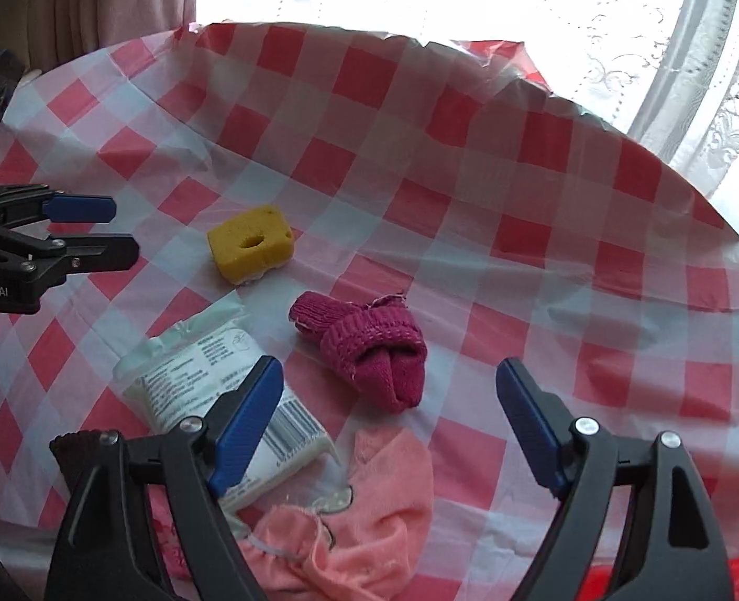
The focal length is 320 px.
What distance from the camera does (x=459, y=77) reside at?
0.790ft

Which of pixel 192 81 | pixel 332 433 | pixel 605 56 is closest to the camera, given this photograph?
pixel 332 433

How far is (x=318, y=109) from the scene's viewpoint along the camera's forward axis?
11.90 inches

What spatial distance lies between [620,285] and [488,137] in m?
0.197

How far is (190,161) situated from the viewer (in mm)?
309

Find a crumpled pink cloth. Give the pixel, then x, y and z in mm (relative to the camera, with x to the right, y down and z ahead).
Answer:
(381, 520), at (4, 111, 135)

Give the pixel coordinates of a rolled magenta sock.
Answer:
(370,354)

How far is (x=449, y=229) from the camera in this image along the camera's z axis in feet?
1.009

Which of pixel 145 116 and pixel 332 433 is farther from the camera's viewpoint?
pixel 145 116

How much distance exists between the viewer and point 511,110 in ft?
0.796

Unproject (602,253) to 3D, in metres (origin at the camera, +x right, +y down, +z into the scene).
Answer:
(0.232, -0.043, 0.258)

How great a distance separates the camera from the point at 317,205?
316 millimetres

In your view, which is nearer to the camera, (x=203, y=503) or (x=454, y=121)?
(x=203, y=503)

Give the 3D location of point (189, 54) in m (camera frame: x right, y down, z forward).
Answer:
(-0.248, -0.315, 0.283)

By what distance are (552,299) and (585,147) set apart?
0.151 m

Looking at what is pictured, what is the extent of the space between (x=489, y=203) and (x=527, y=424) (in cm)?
26.1

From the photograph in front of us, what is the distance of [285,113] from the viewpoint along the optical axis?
0.309m

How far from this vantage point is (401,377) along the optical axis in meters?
0.186

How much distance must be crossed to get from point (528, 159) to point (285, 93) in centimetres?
27.0

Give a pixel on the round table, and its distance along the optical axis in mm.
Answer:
(569, 168), 244 mm
